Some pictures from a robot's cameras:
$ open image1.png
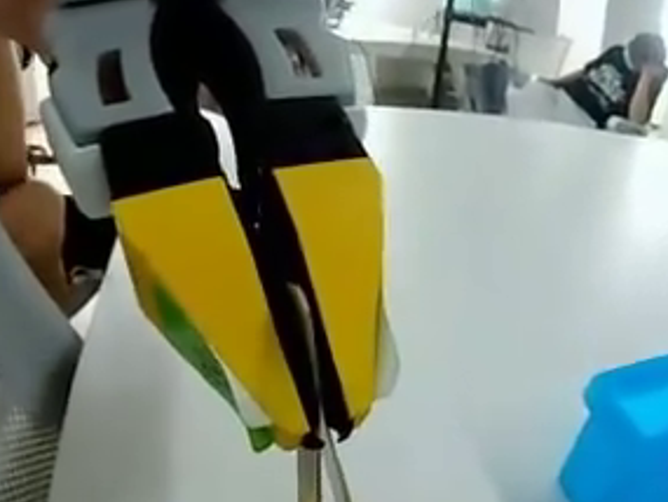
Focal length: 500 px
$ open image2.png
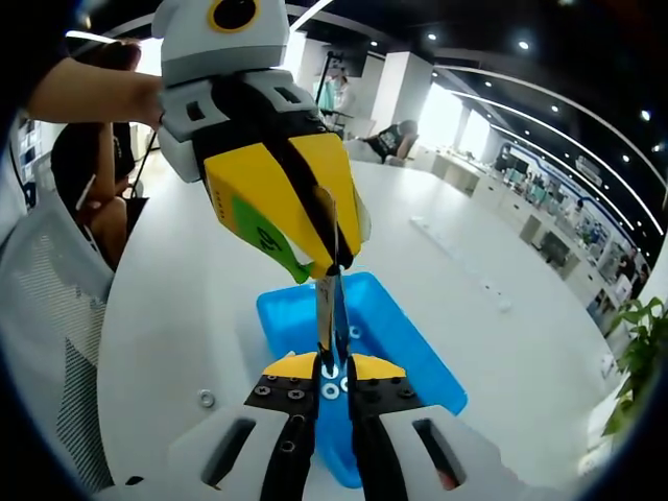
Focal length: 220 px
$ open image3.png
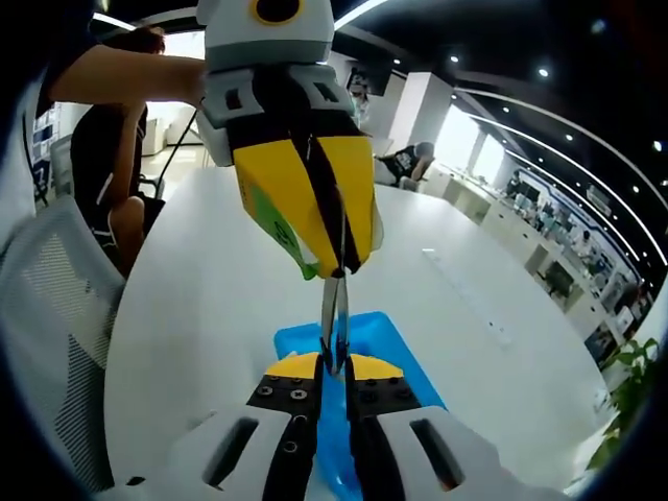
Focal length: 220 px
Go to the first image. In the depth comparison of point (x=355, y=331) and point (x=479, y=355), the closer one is point (x=355, y=331).
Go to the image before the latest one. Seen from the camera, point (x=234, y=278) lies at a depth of 25 cm.
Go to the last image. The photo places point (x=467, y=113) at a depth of 349 cm.
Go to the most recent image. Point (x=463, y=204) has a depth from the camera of 263 cm.
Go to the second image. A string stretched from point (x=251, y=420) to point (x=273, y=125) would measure 11 cm.
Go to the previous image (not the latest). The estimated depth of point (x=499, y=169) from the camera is 386 cm.
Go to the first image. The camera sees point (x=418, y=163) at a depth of 52 cm.
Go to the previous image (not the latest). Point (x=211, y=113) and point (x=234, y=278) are 21 cm apart.
